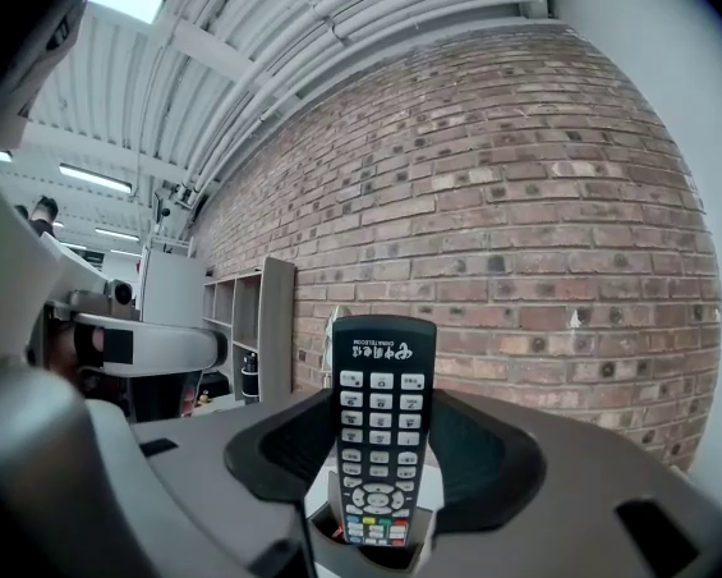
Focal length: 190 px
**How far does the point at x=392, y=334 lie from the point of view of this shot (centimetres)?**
About 9.2 cm

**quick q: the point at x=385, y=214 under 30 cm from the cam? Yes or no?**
No

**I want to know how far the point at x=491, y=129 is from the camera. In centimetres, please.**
About 39.9 cm

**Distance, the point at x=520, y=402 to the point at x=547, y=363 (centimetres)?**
About 10.3 cm

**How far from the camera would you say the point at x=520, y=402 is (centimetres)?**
About 30.2 cm

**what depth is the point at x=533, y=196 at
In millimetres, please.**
About 334 mm

